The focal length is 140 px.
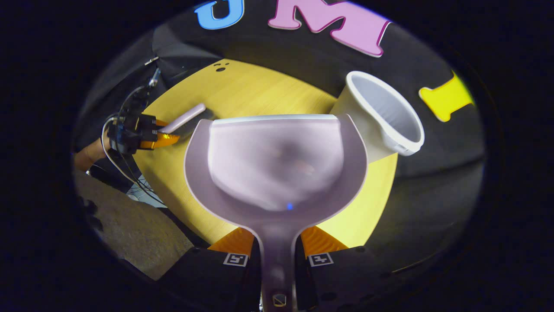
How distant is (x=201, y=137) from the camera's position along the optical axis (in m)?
0.16

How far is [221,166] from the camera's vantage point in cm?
16.3

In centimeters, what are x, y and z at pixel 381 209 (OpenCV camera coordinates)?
(31.9, 17.7, 31.0)

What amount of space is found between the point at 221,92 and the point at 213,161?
0.42m

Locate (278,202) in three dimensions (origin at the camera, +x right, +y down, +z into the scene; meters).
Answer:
(0.001, 0.055, 0.149)

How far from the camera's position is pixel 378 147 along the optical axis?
0.688ft

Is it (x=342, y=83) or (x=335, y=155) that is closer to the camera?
(x=335, y=155)

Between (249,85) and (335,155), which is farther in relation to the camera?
(249,85)

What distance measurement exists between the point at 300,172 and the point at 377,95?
341 mm

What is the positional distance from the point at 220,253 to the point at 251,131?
0.15 metres

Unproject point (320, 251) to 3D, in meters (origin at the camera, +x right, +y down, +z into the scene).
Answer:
(0.030, 0.075, 0.074)

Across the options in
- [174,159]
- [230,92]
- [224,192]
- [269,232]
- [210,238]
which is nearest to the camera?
[269,232]

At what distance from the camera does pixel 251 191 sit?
6.05 inches

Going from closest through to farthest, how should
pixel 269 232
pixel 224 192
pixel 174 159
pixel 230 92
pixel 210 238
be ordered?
pixel 269 232 → pixel 224 192 → pixel 210 238 → pixel 174 159 → pixel 230 92

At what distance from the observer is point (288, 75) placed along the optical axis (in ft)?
1.65

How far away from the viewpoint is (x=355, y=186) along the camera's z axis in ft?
0.39

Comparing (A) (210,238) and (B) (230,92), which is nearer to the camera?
(A) (210,238)

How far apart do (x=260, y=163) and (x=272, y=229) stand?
86 millimetres

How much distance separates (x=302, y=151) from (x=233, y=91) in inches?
17.34

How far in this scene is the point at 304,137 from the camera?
16.7cm

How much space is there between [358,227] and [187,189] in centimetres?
48.0

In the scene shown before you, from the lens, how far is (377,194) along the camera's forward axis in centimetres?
32.8

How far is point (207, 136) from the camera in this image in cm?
16.9
